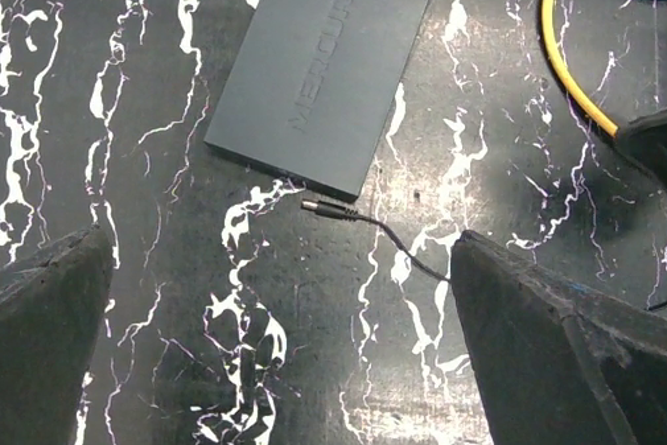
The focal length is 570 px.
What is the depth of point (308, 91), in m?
0.345
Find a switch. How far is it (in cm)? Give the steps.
Location: (326, 56)
Edge pixels: (248, 25), (398, 82)
Span in pixels = sqrt((398 - 248)^2 + (82 - 25)^2) = 160 px
Real span: about 9.9 cm
Distance = focal length * real span / span in pixels = 570 * 9.9 / 160 = 35.3 cm
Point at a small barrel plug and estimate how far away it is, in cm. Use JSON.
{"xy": [326, 210], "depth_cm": 35.7}
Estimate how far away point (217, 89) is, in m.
0.376
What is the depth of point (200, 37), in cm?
38.3
